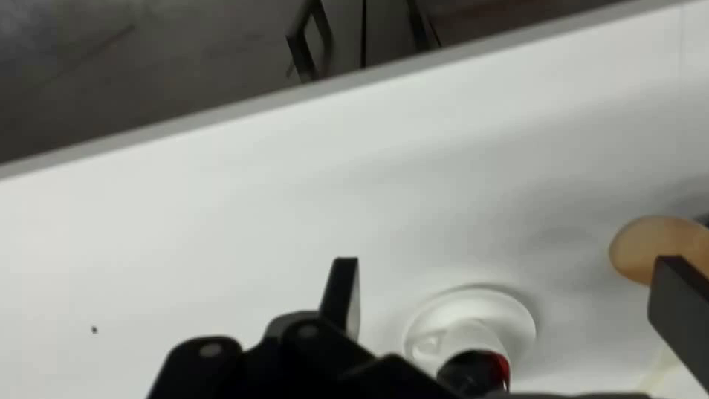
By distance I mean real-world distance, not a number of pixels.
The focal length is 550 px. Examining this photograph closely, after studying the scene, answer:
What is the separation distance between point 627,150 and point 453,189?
0.443 ft

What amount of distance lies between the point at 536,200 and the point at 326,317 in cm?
33.1

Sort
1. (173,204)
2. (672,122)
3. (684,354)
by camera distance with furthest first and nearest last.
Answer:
(173,204) → (672,122) → (684,354)

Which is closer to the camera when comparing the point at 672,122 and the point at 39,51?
the point at 672,122

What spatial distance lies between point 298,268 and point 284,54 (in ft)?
0.774

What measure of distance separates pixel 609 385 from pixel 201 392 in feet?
1.766

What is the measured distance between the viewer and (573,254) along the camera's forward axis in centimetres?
44.4

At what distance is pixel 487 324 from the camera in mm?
468

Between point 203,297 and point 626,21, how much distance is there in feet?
1.295

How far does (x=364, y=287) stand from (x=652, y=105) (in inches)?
10.58

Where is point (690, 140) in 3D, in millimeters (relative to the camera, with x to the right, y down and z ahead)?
(255, -45, 393)

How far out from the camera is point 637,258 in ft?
1.183

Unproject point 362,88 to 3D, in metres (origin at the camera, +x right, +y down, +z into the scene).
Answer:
(0.006, -0.079, 0.392)

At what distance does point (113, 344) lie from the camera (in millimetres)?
514

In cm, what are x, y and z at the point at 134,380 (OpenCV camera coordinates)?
(-20.6, 17.2, 53.6)

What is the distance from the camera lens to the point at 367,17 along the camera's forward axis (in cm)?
65.0

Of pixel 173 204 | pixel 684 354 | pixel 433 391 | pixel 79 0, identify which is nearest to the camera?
pixel 433 391

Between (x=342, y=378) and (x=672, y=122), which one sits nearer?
(x=342, y=378)

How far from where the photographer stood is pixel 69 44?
3.980 feet

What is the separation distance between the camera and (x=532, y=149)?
1.316ft

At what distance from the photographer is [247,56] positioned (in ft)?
2.007

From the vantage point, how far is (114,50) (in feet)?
3.075
